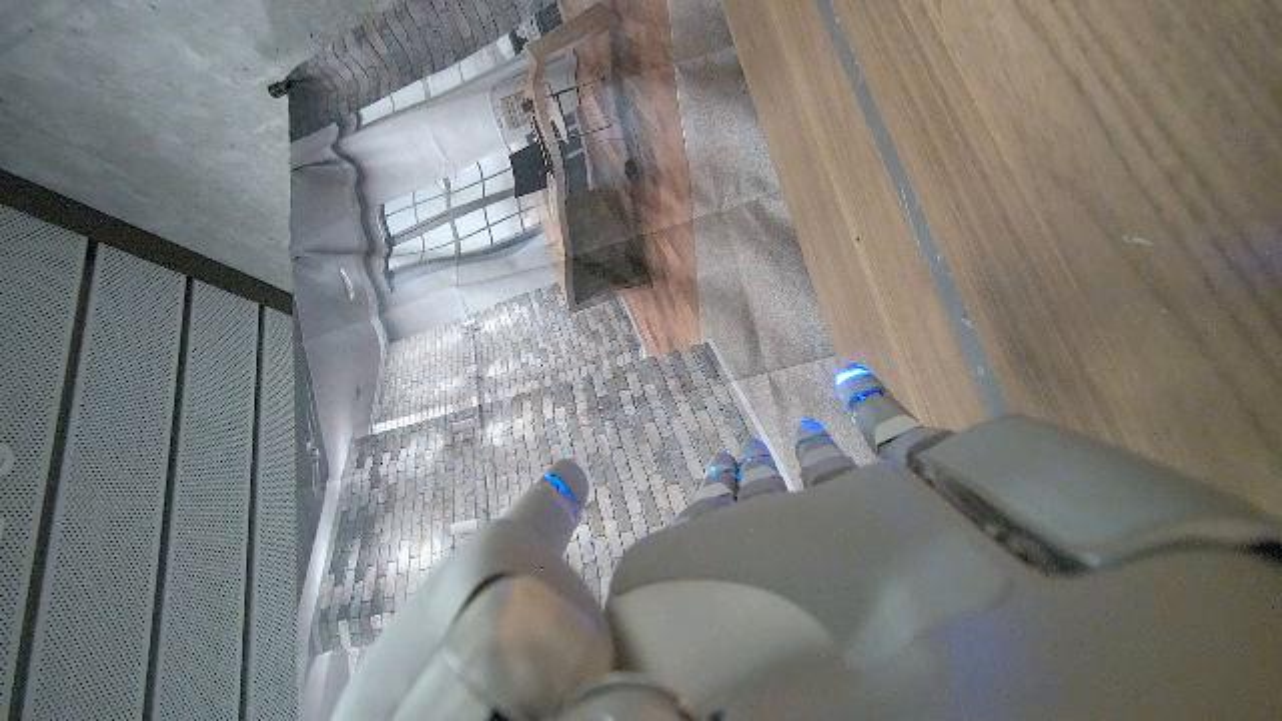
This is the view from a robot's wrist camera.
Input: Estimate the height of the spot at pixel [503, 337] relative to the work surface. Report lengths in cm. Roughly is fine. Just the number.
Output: 42
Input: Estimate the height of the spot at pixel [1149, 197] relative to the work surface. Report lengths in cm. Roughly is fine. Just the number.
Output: 0
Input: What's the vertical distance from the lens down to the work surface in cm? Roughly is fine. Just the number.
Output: 12
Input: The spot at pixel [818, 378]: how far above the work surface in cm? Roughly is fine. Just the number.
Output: 2
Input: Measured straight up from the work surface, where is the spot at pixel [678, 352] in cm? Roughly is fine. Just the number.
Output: 17
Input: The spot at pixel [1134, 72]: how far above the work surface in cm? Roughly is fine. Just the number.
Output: 0
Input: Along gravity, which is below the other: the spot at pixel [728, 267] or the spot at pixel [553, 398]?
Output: spot at pixel [728, 267]
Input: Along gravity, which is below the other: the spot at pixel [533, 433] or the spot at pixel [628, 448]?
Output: spot at pixel [628, 448]
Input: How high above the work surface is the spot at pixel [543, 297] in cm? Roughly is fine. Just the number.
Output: 35
